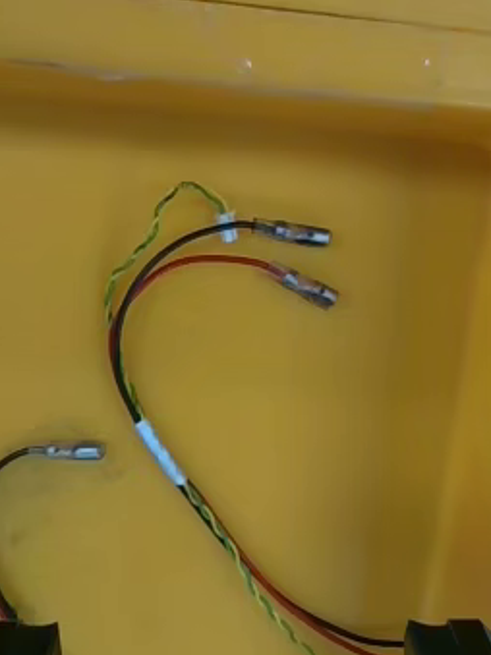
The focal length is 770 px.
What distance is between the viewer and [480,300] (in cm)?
22.9

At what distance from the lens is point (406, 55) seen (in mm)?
150

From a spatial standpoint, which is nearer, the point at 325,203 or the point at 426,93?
the point at 426,93

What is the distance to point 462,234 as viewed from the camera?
226mm

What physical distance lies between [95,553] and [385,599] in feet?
0.31

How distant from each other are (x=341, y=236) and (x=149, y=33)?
96 mm

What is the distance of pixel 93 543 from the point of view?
240 mm

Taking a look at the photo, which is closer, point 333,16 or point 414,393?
point 333,16

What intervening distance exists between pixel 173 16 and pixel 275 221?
0.08m

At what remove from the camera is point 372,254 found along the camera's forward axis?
0.740 feet

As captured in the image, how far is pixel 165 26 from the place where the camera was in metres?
0.14

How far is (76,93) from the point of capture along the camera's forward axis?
0.667 ft

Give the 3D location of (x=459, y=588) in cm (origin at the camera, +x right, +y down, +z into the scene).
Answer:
(6.5, 7.9, 23.7)

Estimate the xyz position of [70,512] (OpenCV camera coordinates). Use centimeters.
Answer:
(-5.4, 5.7, 23.7)

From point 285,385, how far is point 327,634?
0.09m

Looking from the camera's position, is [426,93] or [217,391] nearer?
[426,93]

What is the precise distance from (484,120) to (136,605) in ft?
0.58

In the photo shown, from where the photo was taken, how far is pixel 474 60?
5.96 inches

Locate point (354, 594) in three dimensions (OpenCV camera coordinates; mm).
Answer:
(35, 85, 252)

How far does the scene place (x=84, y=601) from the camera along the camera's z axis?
0.24 metres
